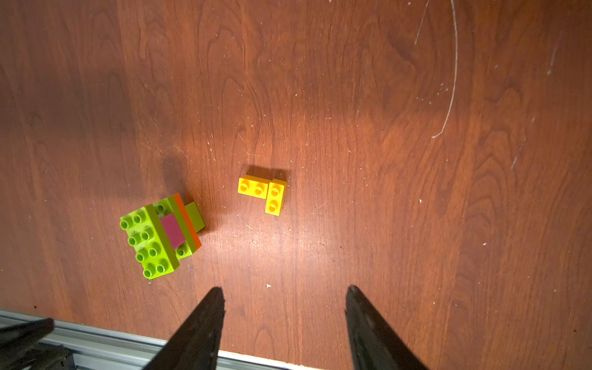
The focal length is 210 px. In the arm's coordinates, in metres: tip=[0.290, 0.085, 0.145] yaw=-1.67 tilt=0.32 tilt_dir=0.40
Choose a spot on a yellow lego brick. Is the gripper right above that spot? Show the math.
Yellow lego brick: pixel (278, 185)
Spot straight below the gripper: (307, 206)
Error right in the image ~ -0.029 m
Error up in the image ~ 0.024 m
Image right, in the arm's axes = (cos(yaw), sin(yaw)) = (cos(-1.67), sin(-1.67)) = (-0.099, -0.995)
Image up, in the arm's axes = (-sin(yaw), cos(yaw)) = (0.995, -0.099)
Move = error right * image right + error up * image up = -0.029 * (-0.099, -0.995) + 0.024 * (0.995, -0.099) = (0.027, 0.026) m
Goal = tip + move = (0.290, 0.085) + (0.027, 0.026) = (0.317, 0.111) m
Length of the move = sqrt(0.027**2 + 0.026**2) = 0.037 m
Lined up (within 0.02 m)? 0.037 >= 0.02, so no
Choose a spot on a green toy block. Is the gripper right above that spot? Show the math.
Green toy block: pixel (140, 224)
Spot straight below the gripper: (307, 206)
Error right in the image ~ -0.151 m
Error up in the image ~ -0.006 m
Image right, in the arm's axes = (cos(yaw), sin(yaw)) = (cos(-1.67), sin(-1.67)) = (-0.099, -0.995)
Image up, in the arm's axes = (-sin(yaw), cos(yaw)) = (0.995, -0.099)
Move = error right * image right + error up * image up = -0.151 * (-0.099, -0.995) + (-0.006) * (0.995, -0.099) = (0.009, 0.151) m
Goal = tip + move = (0.290, 0.085) + (0.009, 0.151) = (0.299, 0.236) m
Length of the move = sqrt(0.009**2 + 0.151**2) = 0.151 m
Lined up (within 0.02 m)? 0.151 >= 0.02, so no
